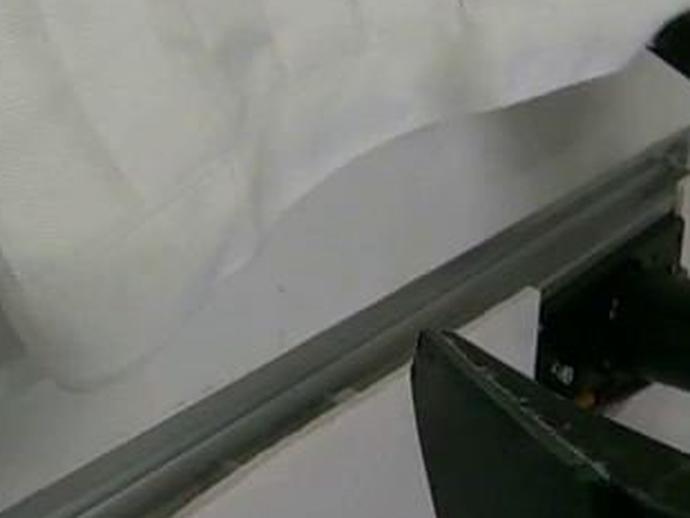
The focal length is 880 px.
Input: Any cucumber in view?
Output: No, there's no cucumber in view.
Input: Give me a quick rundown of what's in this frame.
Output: White fabric hangs over a pale surface beside a grey metal rail running diagonally, with dark gripper parts at the right.
Input: does the rail located at (240, 418) exceed 0.14 m in distance from the camera
Format: JSON
Output: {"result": true}
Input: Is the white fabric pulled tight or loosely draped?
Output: Loosely draped
Input: How far apart are pixel (356, 403) and the rail located at (240, 418) in real space, point to point, in meters? Format: JSON
Output: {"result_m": 0.061}
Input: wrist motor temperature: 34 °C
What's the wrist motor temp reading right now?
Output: The wrist motor is reading 34 °C.
